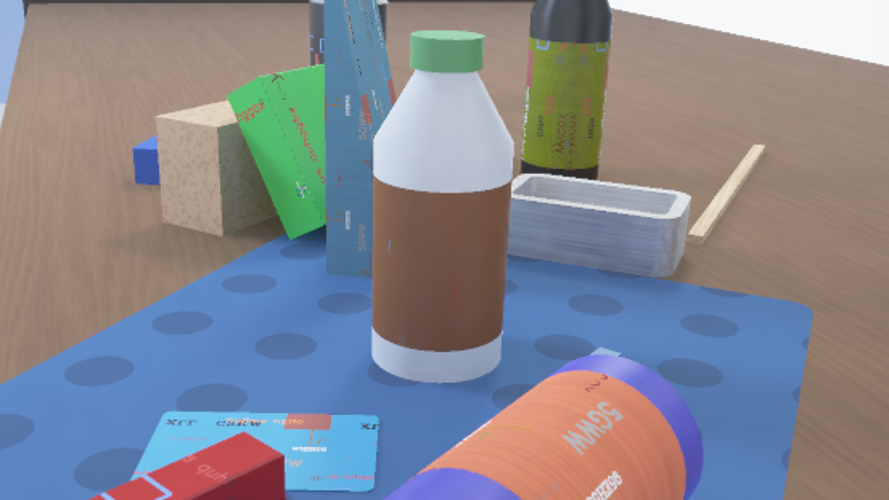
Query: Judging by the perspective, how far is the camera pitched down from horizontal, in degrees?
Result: 19 deg.
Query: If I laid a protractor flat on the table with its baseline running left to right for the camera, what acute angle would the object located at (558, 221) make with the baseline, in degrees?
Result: 21 deg.
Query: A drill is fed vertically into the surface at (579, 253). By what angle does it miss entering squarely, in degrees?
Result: 90 deg.
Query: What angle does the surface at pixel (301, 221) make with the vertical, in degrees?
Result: 0 deg.
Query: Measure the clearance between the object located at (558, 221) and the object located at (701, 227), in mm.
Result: 14 mm.
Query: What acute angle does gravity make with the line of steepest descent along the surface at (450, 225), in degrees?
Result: 0 deg.
